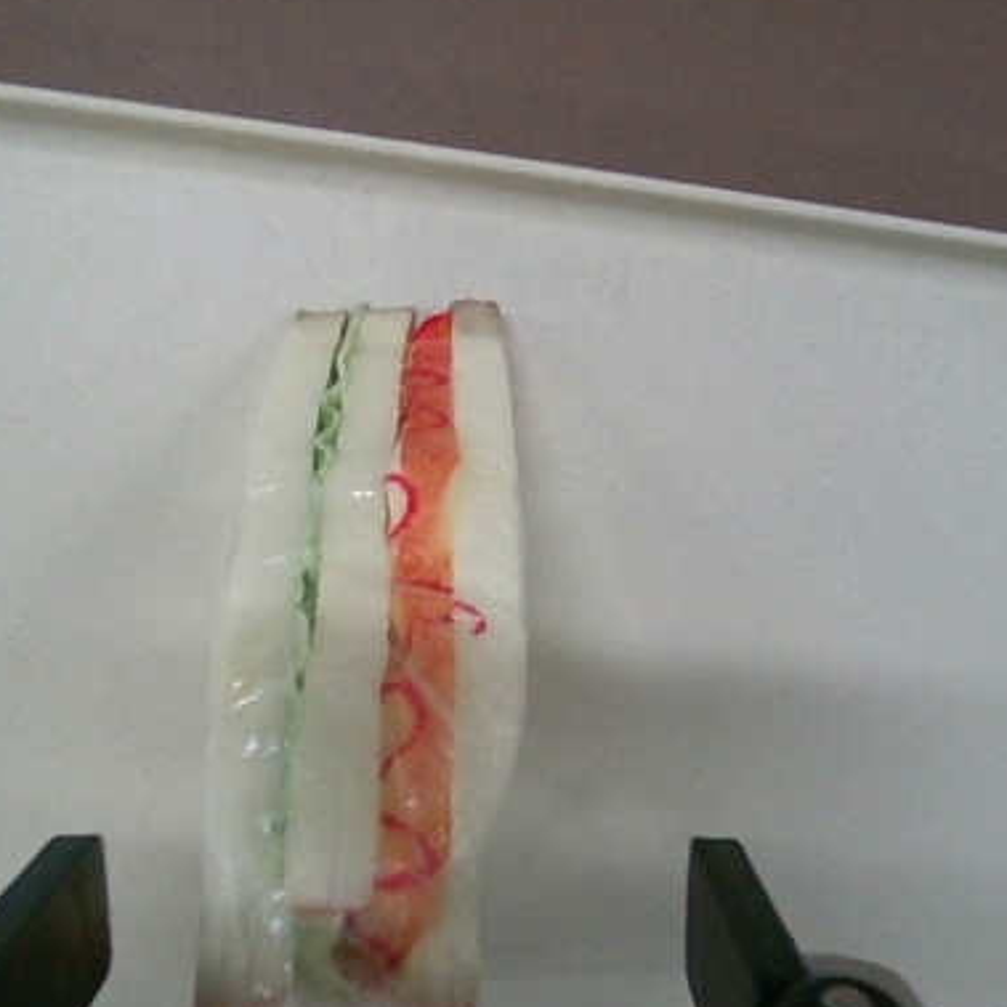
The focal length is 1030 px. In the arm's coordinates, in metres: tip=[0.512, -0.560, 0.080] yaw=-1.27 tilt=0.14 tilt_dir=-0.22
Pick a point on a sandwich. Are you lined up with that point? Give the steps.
Sandwich: pixel (362, 670)
Going straight down, the gripper lands at: (406, 856)
Offset right in the image ≈ -0.006 m
Offset up in the image ≈ 0.031 m
Image right, in the arm's axes = (cos(yaw), sin(yaw)) = (cos(-1.27), sin(-1.27)) = (0.296, -0.955)
Image up, in the arm's axes = (-sin(yaw), cos(yaw)) = (0.955, 0.296)
Move = offset right * image right + offset up * image up = -0.006 * (0.296, -0.955) + 0.031 * (0.955, 0.296) = (0.028, 0.015) m
Goal = tip + move = (0.512, -0.560) + (0.028, 0.015) = (0.540, -0.545) m
Length of the move = sqrt(0.028^2 + 0.015^2) = 0.032 m
Lined up (within 0.02 m)? 0.032 >= 0.02, so no
